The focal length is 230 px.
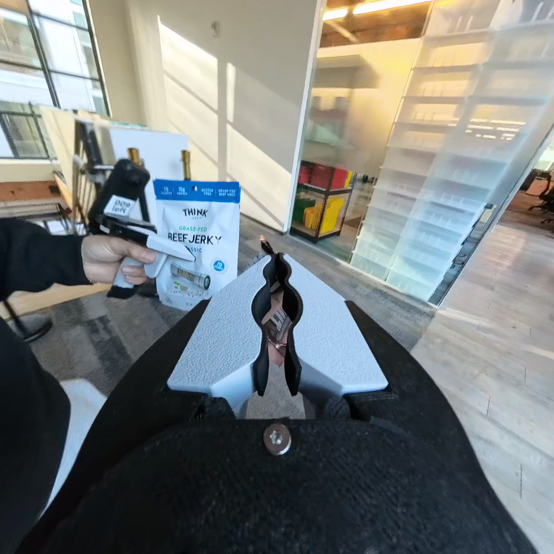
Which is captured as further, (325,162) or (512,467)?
(325,162)

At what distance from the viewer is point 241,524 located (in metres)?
0.039

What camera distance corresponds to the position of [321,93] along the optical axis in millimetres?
2289

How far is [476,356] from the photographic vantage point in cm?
166.0

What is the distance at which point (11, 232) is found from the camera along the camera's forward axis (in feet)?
0.979

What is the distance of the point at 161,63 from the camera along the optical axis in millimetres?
3800

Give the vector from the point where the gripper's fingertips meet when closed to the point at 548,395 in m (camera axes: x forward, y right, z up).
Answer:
(1.292, 1.689, -0.753)

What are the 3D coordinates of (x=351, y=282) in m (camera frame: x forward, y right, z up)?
(2.338, 0.753, -0.057)

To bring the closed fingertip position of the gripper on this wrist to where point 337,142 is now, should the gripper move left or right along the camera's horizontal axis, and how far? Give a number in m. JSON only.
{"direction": "right", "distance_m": 0.604}

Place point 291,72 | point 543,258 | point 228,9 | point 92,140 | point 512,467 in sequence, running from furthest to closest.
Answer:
point 543,258 > point 228,9 > point 291,72 > point 92,140 > point 512,467

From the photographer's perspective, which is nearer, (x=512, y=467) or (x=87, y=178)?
(x=512, y=467)

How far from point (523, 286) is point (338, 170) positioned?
2.562 m

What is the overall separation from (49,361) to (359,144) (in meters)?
2.795

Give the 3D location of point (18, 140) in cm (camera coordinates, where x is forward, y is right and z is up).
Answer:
(394.4, -439.4, 232.3)

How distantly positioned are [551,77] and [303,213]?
222.2cm

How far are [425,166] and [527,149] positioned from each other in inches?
22.37

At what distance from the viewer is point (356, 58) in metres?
1.990

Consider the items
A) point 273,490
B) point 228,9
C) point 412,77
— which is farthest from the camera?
point 228,9

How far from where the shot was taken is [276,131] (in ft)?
8.819

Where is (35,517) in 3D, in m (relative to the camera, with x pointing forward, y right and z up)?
(0.249, -0.259, -0.258)

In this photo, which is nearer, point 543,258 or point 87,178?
point 87,178

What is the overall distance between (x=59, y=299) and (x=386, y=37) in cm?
314.9

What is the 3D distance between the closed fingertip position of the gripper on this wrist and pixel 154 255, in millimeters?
231

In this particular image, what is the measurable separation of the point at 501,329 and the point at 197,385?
2.732m

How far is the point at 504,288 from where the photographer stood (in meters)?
2.627

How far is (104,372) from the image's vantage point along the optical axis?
48.81 inches

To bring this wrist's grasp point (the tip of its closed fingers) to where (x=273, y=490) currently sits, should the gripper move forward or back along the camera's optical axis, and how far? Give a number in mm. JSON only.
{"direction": "back", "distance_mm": 110}
